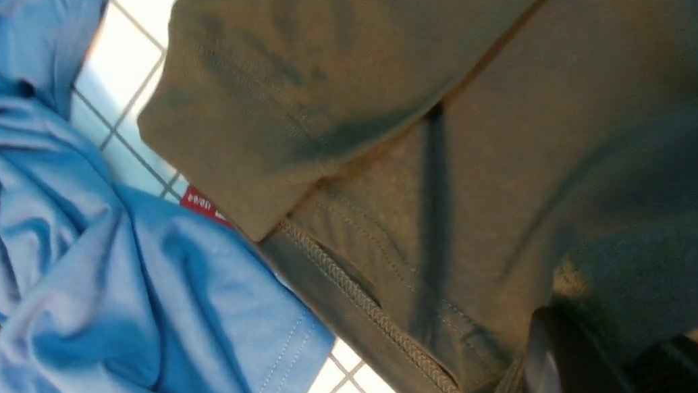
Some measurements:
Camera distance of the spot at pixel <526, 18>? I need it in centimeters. Looks like 21.9 cm.
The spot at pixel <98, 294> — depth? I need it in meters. About 0.265 m from the camera.
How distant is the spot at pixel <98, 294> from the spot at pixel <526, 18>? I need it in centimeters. Close to 20.7 cm.
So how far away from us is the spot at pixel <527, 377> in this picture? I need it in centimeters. Roughly 11.9 cm.
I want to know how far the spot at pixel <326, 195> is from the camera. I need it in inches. Roughly 10.0 in.
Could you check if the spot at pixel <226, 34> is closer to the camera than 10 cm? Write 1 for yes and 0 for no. 0
